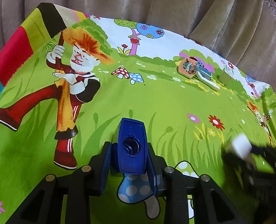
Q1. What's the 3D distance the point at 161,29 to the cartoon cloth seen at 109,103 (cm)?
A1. About 37.4 cm.

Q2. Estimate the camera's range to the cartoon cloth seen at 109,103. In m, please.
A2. About 0.169 m.

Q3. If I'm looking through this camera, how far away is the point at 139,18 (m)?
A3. About 0.368 m.

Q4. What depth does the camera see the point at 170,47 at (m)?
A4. About 0.368 m.

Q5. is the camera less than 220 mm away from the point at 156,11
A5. No.

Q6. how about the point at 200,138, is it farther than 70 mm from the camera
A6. Yes.

